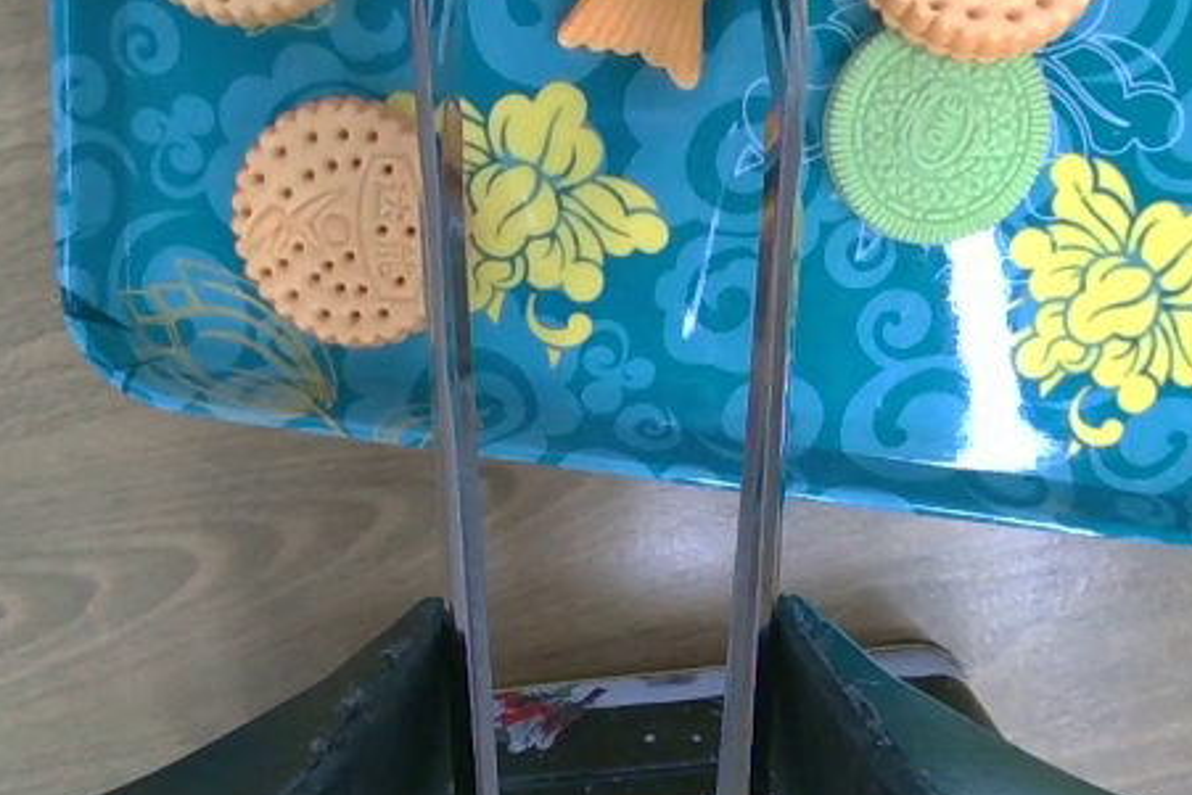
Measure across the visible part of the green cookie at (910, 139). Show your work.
True size ≈ 4.4 cm
Edge pixels: (825, 125), (1041, 162)
Size in the image = sqrt((1041 - 825)^2 + (162 - 125)^2) = 219 px
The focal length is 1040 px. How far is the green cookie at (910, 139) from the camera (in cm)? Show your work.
Distance from the camera = focal length * true size / size in the image = 1040 * 4.4 / 219 = 20.9 cm
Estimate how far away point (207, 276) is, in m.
0.218
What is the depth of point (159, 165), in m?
0.211
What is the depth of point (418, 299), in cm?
20.9
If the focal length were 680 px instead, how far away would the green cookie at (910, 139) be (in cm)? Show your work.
Distance from the camera = focal length * true size / size in the image = 680 * 4.4 / 219 = 13.7 cm
